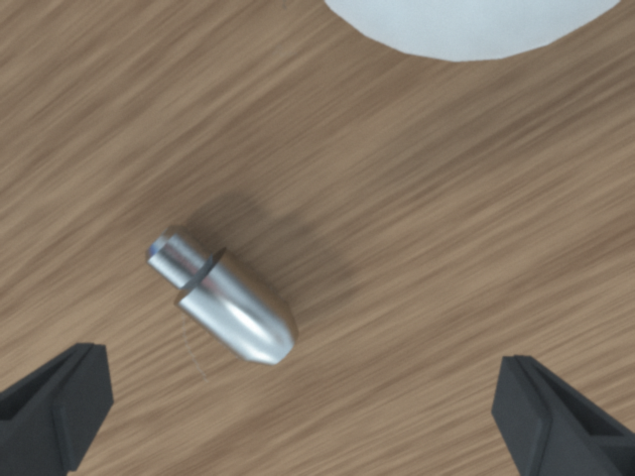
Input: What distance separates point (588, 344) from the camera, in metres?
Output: Looks like 0.15 m.
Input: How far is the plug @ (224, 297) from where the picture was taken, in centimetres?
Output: That's 12 cm.
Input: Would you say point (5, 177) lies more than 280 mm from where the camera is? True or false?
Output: False.
